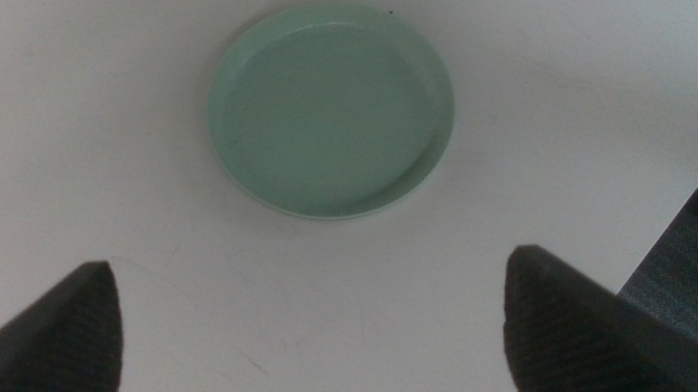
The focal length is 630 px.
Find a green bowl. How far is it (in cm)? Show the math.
Position in the image: (333, 111)
Endpoints: (207, 110), (453, 110)
Size in the image = 453 − 207 = 246 px
True size ≈ 19.2 cm
Depth = focal length × true size ÷ size in the image = 630 × 19.2 ÷ 246 = 49.2 cm
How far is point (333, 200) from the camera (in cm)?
46.5
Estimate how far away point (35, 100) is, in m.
0.536
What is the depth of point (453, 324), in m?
0.421
